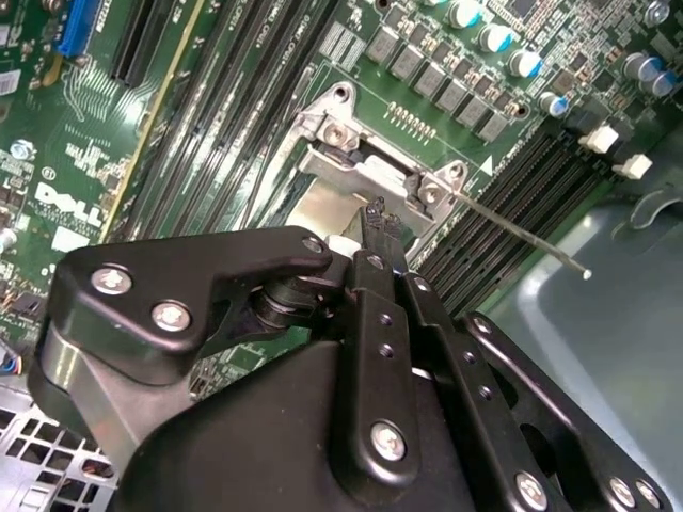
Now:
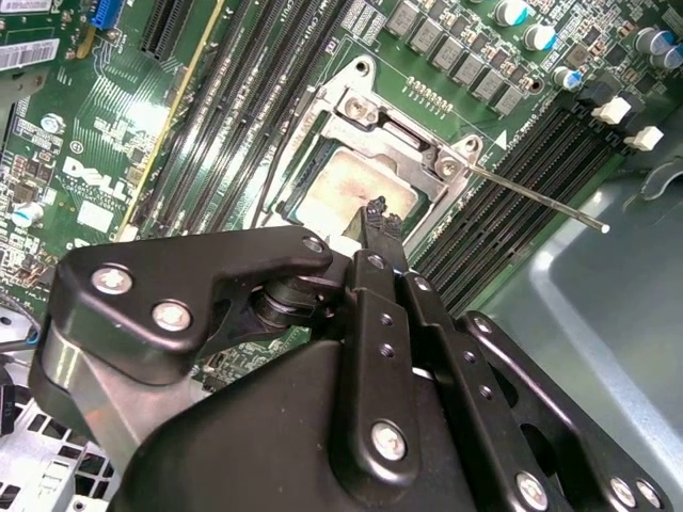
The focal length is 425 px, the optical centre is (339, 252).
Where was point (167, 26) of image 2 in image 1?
[136, 53]
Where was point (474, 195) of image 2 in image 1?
[459, 221]
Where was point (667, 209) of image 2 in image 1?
[656, 239]
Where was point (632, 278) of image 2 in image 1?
[620, 311]
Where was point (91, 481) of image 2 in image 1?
[70, 508]
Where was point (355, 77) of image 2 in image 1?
[335, 103]
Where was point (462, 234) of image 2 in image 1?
[448, 259]
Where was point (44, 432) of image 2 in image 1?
[23, 457]
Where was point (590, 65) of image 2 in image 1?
[577, 91]
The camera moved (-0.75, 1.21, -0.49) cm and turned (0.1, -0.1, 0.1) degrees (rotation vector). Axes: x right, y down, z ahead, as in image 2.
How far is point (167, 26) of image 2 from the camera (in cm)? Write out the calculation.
In image 1: (136, 53)
Lens distortion: small
With the camera's turn undone = (136, 53) rotated by (-0.1, 0.1, -0.1) degrees = (137, 54)
Disparity in x = 137 - 167 = -30 px
Pixels from centre = 137 - 339 = -202 px
Depth = (focal length * move right - pixels from centre * move ahead) / disparity = (425 * (-0.75) - (-202) * (-0.49)) / (-30) = (-318.75 - 98.98) / (-30) = -417.73 / (-30) = 13.9 cm
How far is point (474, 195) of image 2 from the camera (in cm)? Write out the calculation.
In image 1: (459, 221)
Lens distortion: small
With the camera's turn undone = (459, 221) rotated by (-0.1, 0.1, -0.1) degrees = (460, 222)
Disparity in y = 222 - 195 = 27 px
Pixels from centre = 222 - 252 = -30 px
Depth = (focal length * move down - pixels from centre * move ahead) / disparity = (425 * 1.21 - (-30) * (-0.49)) / 27 = (514.25 - 14.7) / 27 = 499.55 / 27 = 18.5 cm
